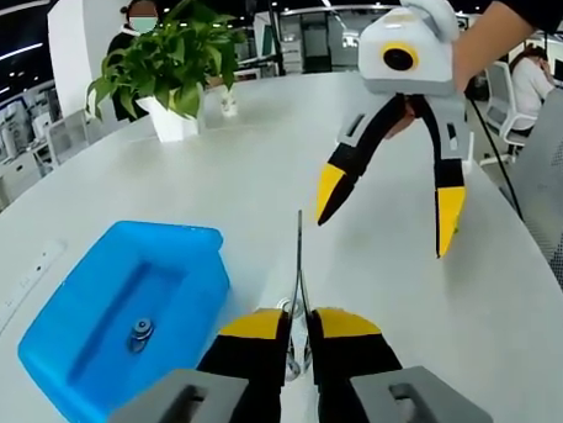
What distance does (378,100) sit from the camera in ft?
0.655

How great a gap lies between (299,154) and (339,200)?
222 millimetres

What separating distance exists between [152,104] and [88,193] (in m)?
0.259

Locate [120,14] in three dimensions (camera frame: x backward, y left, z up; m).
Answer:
(-2.043, 2.067, 2.352)

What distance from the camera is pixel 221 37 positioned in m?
0.473

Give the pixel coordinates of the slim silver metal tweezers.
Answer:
(299, 271)

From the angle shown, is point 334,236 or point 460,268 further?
point 334,236

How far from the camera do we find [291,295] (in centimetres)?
19.2

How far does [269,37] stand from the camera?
156.4cm

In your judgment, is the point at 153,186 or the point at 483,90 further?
the point at 483,90

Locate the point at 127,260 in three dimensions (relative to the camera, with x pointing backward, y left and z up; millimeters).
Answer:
(-217, 148, -50)

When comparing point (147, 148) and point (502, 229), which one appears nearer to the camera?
point (502, 229)

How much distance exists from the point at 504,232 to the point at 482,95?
5241 millimetres

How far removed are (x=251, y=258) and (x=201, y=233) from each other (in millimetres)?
62

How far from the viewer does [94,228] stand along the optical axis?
306 mm

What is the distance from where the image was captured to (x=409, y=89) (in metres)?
0.171

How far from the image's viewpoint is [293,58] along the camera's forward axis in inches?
200.87

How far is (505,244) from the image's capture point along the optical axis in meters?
0.181
